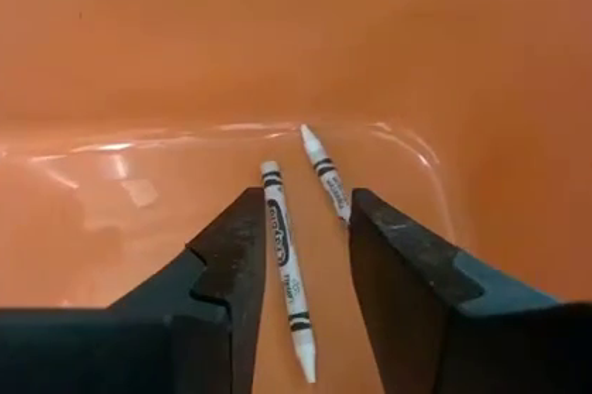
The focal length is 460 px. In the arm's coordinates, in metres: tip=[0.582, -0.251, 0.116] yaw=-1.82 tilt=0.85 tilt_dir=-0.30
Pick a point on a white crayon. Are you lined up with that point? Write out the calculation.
White crayon: at (301, 331)
Going straight down, the gripper lands at: (288, 285)
Offset right in the image ≈ 0.005 m
Offset up in the image ≈ -0.017 m
Image right, in the arm's axes = (cos(yaw), sin(yaw)) = (cos(-1.82), sin(-1.82)) = (-0.247, -0.969)
Image up, in the arm's axes = (-sin(yaw), cos(yaw)) = (0.969, -0.247)
Move = offset right * image right + offset up * image up = 0.005 * (-0.247, -0.969) + (-0.017) * (0.969, -0.247) = (-0.018, -0.001) m
Goal = tip + move = (0.582, -0.251) + (-0.018, -0.001) = (0.564, -0.252) m
Distance to move = sqrt((-0.018)^2 + (-0.001)^2) = 0.018 m
Lined up (within 0.02 m)? 0.018 < 0.02, so yes
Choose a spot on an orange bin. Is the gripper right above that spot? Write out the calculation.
Orange bin: at (92, 45)
Going straight down, the gripper lands at: (288, 285)
Offset right in the image ≈ -0.075 m
Offset up in the image ≈ 0.073 m
Image right, in the arm's axes = (cos(yaw), sin(yaw)) = (cos(-1.82), sin(-1.82)) = (-0.247, -0.969)
Image up, in the arm's axes = (-sin(yaw), cos(yaw)) = (0.969, -0.247)
Move = offset right * image right + offset up * image up = -0.075 * (-0.247, -0.969) + 0.073 * (0.969, -0.247) = (0.089, 0.055) m
Goal = tip + move = (0.582, -0.251) + (0.089, 0.055) = (0.671, -0.196) m
Distance to move = sqrt(0.089^2 + 0.055^2) = 0.105 m
Lined up (within 0.02 m)? 0.105 >= 0.02, so no
